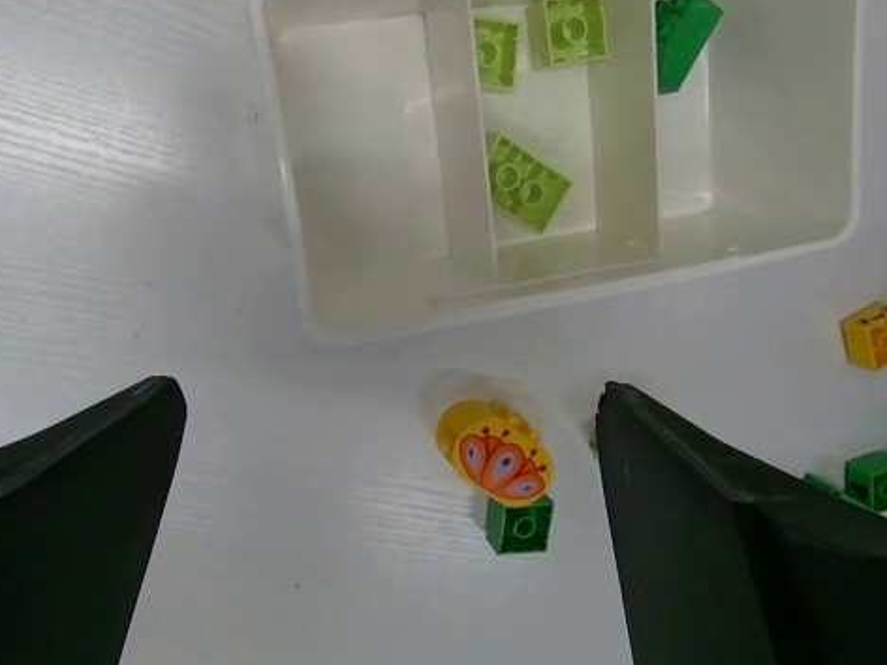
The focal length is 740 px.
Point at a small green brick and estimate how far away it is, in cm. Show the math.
Location: (519, 525)
Edges: (485, 525), (549, 525)
Span in the image = 549 - 485 = 64 px
Physical span: about 3.7 cm
Distance from the camera = focal length * physical span / span in the image = 740 * 3.7 / 64 = 42.8 cm
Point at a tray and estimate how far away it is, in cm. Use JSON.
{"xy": [371, 320], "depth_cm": 30.3}
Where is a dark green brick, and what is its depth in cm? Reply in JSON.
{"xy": [681, 34], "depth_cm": 36.7}
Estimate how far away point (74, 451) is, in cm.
10.5
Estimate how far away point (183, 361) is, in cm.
37.1
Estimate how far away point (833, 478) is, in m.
0.501
